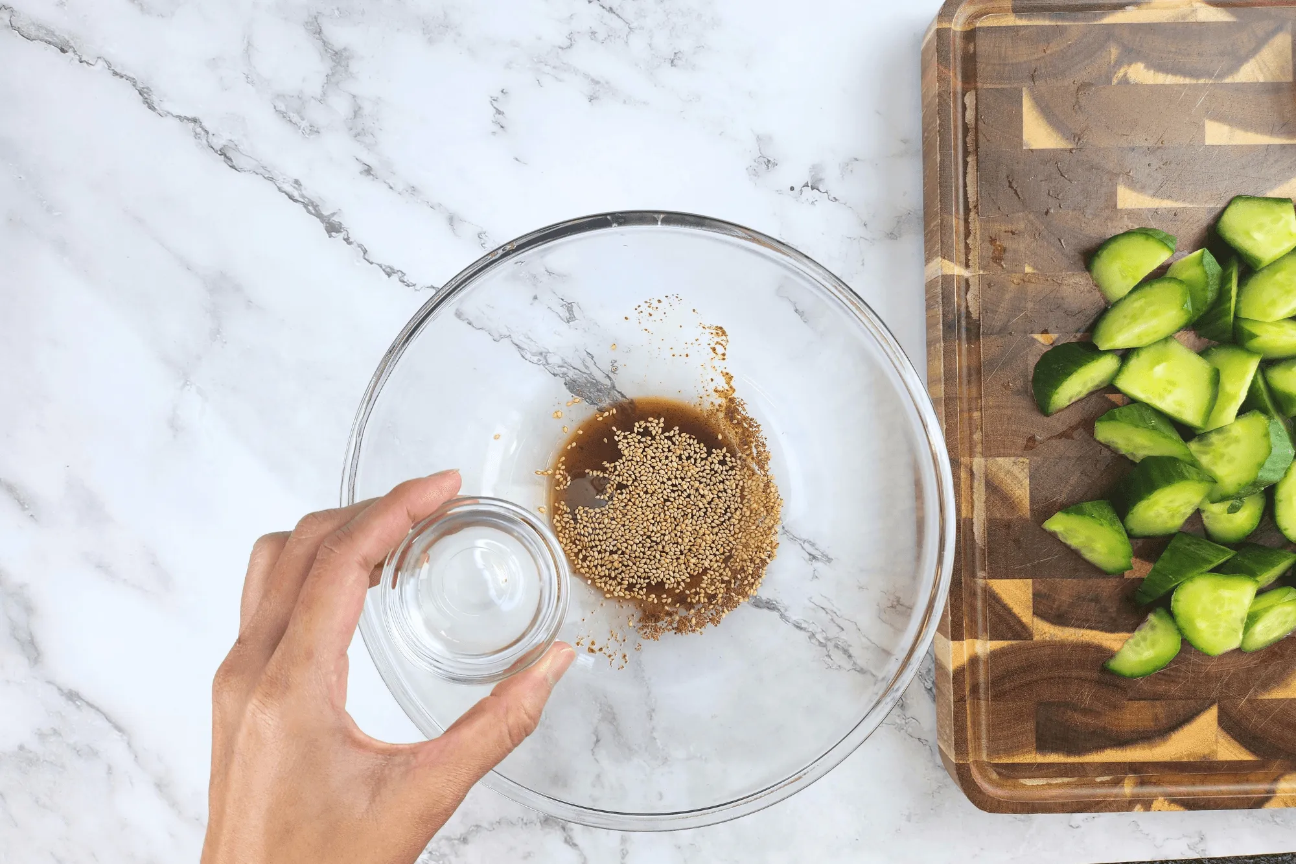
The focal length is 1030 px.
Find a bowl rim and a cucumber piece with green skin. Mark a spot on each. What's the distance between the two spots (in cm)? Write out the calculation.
Bowl rim: pixel (936, 465), depth ~ 39.6 cm
Cucumber piece with green skin: pixel (1170, 380), depth ~ 41.9 cm
Offset across the image ~ 10.7 cm
Depth offset = 41.9 - 39.6 = 2.3 cm
Total distance = sqrt(offset across the image**2 + depth offset**2) = sqrt(10.7**2 + 2.3**2) = 10.9 cm
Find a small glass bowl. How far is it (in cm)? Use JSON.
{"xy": [475, 592], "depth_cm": 39.3}
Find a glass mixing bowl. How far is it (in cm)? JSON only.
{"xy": [824, 476], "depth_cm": 41.9}
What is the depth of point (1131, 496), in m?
0.423
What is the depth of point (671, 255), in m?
0.406
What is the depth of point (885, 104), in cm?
45.1
